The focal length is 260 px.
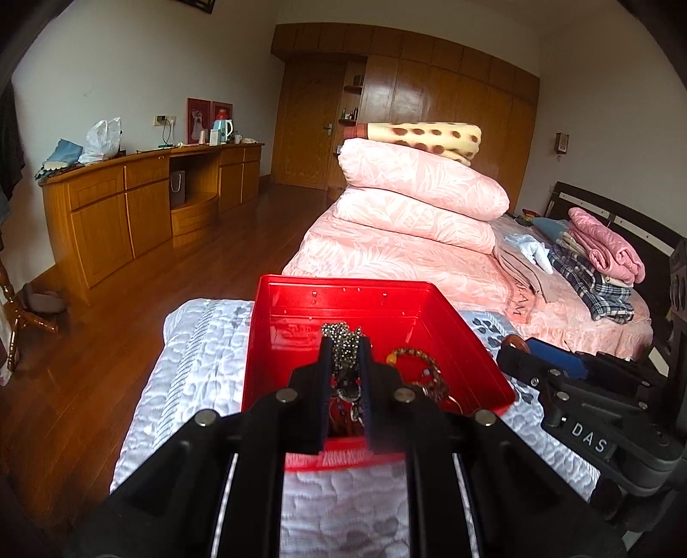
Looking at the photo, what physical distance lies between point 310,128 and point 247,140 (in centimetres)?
149.2

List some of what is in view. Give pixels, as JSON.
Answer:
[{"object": "silver bead chain", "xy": [341, 337]}, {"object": "beaded bracelet", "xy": [411, 358]}]

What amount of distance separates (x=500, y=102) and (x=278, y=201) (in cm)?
317.8

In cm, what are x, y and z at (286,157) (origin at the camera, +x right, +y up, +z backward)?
(-90.8, 190.8, -367.3)

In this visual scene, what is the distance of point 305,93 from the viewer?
3170 millimetres

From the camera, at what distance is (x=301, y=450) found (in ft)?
0.200

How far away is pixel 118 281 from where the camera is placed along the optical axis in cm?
107.1

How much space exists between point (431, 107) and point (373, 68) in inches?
35.36

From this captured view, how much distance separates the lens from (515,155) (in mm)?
2694

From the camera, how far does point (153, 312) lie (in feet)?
3.317

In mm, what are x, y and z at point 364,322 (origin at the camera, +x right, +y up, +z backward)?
(29, -60, -389)

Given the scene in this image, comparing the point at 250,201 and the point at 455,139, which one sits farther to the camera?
the point at 250,201

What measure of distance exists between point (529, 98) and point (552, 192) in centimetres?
154.6

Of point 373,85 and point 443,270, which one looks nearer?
point 443,270

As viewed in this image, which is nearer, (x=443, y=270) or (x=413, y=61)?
(x=443, y=270)

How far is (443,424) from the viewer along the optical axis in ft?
0.201

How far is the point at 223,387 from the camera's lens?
0.245m

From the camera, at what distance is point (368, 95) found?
2701 mm
